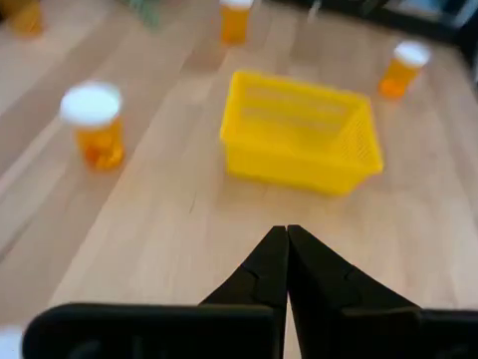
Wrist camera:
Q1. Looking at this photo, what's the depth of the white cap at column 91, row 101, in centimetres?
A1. The depth is 26.5 cm.

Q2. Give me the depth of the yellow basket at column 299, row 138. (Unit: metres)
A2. Around 0.384 m.

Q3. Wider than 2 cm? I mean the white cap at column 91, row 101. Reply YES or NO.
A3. YES

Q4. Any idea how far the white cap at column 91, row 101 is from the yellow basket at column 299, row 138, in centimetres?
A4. About 22.5 cm apart.

